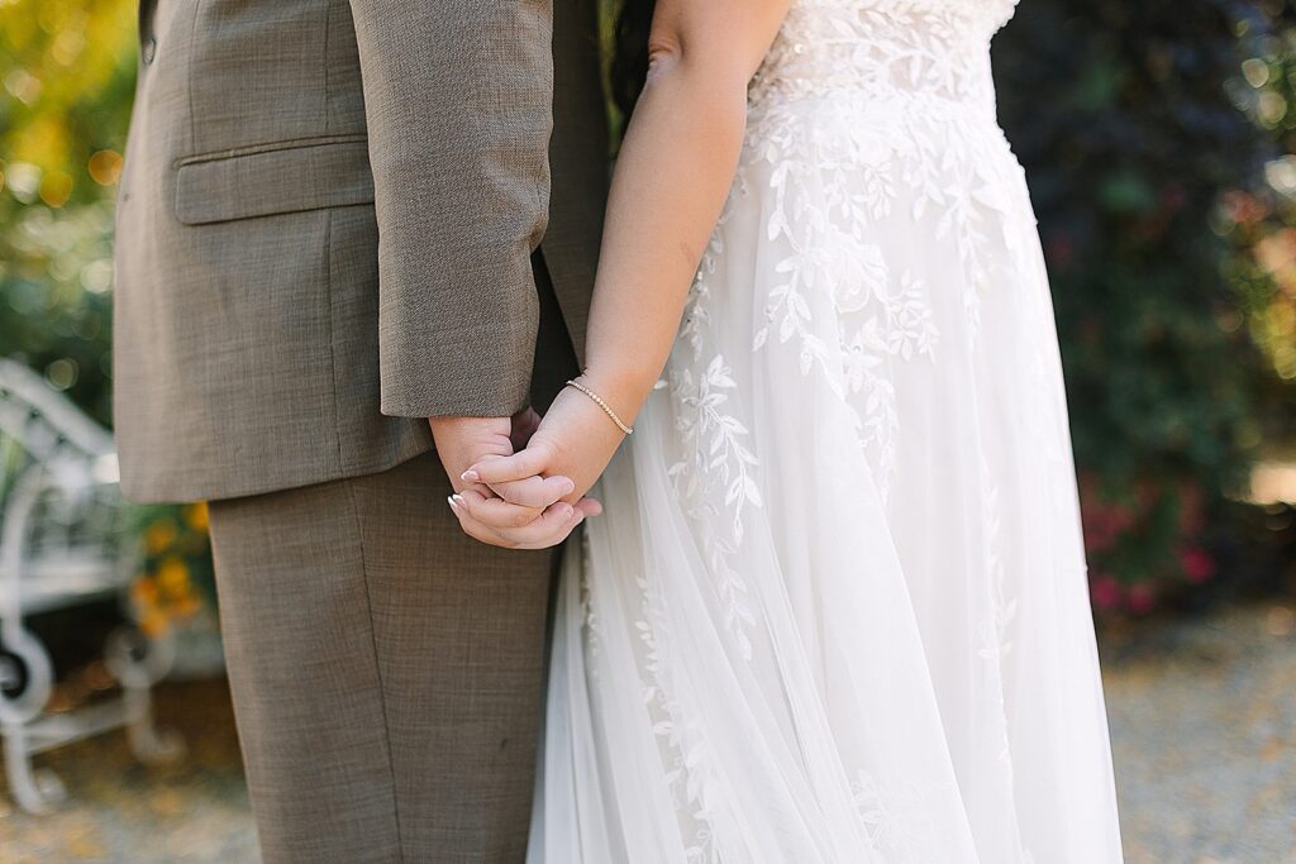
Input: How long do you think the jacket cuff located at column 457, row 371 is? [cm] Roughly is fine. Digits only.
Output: 12
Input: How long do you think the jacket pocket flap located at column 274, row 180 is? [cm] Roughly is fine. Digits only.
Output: 16
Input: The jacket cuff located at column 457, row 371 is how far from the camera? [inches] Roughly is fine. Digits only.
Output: 58
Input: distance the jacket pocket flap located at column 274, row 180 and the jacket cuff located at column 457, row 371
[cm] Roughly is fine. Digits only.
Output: 24
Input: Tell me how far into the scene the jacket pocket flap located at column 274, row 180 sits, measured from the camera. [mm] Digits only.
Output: 1562
